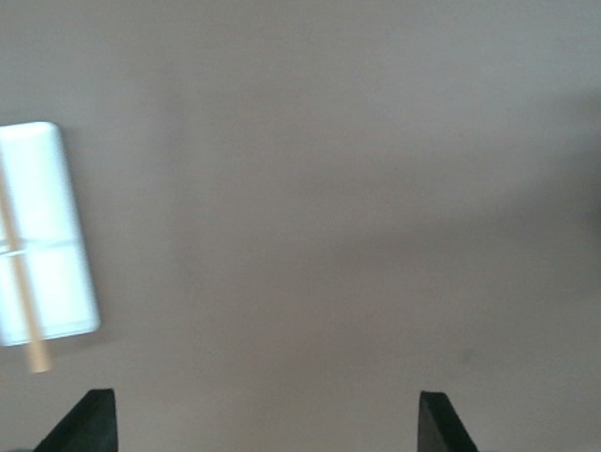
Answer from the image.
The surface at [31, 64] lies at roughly 0.55 m from the camera.
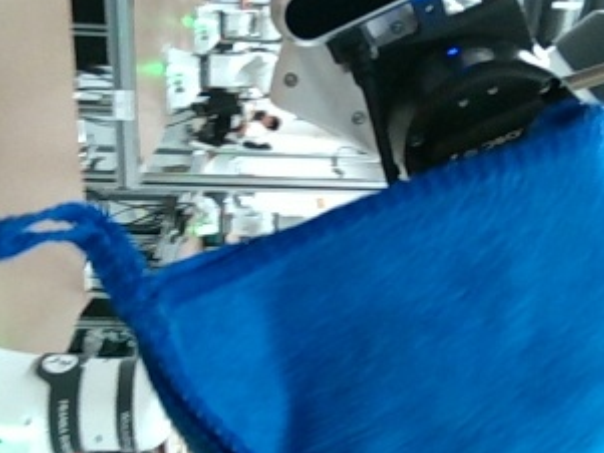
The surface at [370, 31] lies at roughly 0.33 m from the camera.
